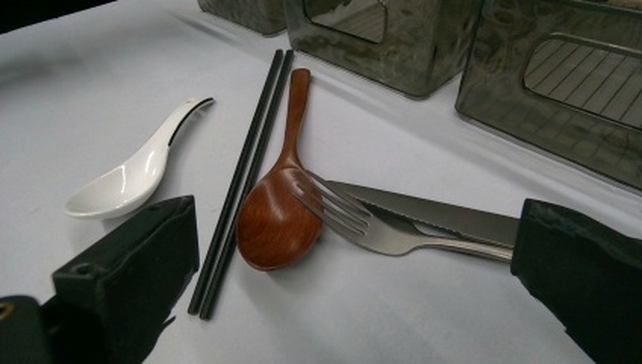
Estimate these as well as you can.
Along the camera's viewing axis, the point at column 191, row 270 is 8.5 centimeters out.
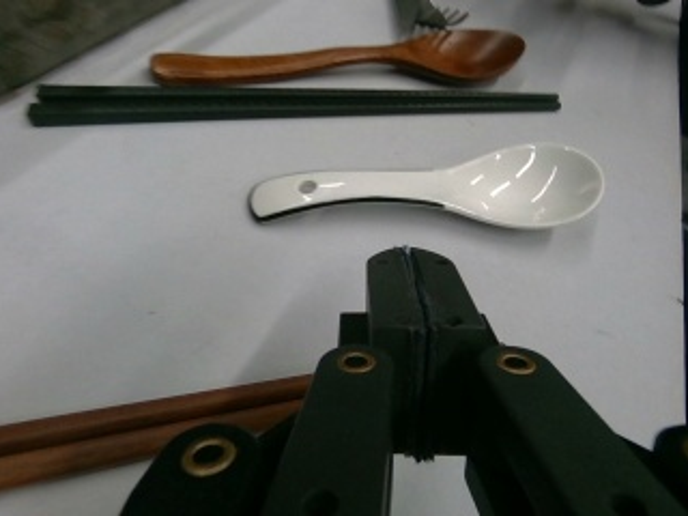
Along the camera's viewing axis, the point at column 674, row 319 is 17.4 centimeters out.
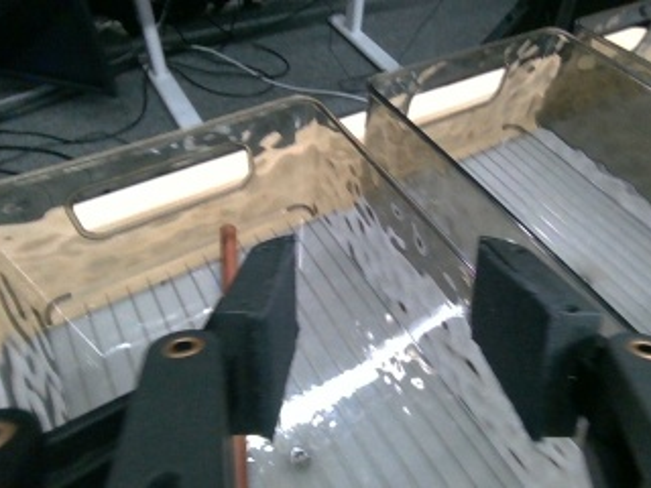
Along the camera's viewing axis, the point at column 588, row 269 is 25.0 centimeters out.
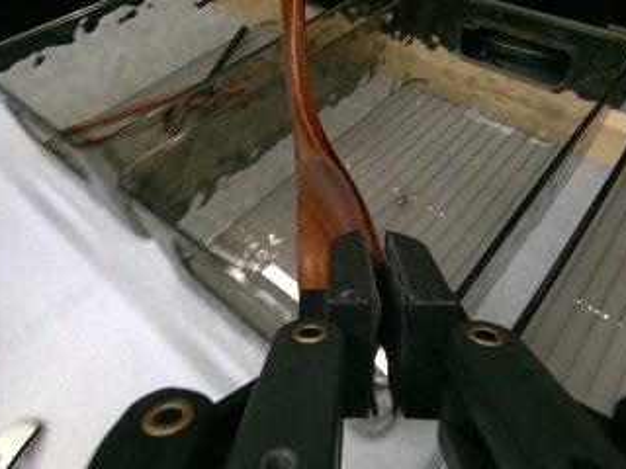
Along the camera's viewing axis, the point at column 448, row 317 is 7.3 centimeters out.
